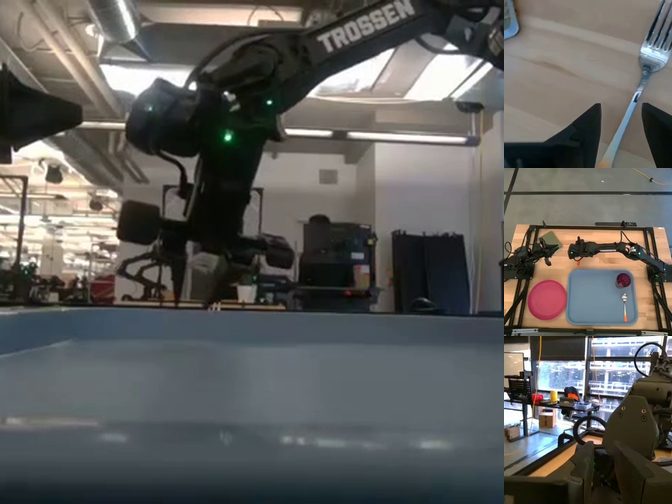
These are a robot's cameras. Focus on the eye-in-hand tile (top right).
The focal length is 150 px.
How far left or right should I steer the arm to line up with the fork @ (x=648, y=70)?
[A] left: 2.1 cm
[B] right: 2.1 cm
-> B
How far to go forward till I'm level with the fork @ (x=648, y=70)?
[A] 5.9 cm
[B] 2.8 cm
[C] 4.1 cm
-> B
